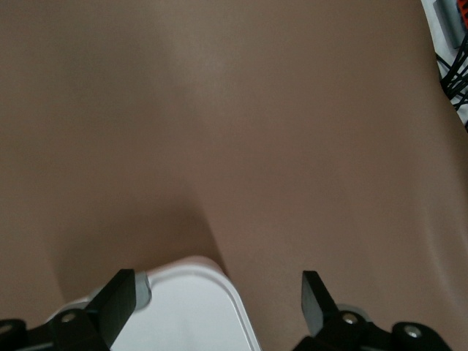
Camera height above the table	46.2 centimetres
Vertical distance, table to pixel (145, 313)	15.7 centimetres
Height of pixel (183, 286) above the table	15.7 centimetres
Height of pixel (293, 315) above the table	0.0 centimetres
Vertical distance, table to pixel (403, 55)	0.0 centimetres
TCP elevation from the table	29.7 centimetres
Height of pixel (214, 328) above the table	15.5 centimetres
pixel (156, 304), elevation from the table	15.7 centimetres
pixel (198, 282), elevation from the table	15.6 centimetres
